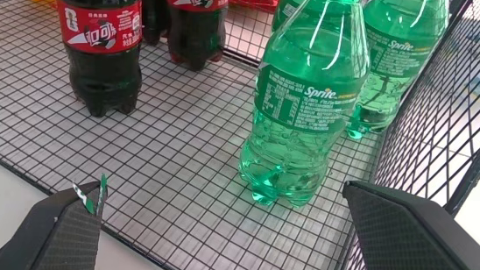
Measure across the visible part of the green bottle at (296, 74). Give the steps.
Real size ≈ 5.6 cm
Edge pixels: (262, 62), (356, 96)
Size in pixels = sqrt((356 - 262)^2 + (96 - 62)^2) = 100 px
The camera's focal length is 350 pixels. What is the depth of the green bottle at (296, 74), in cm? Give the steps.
Depth = focal length * real size / size in pixels = 350 * 5.6 / 100 = 19.6 cm
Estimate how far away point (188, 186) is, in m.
0.27
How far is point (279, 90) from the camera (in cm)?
19.5
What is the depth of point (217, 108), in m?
0.35
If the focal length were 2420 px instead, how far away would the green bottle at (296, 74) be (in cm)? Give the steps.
Depth = focal length * real size / size in pixels = 2420 * 5.6 / 100 = 135.5 cm
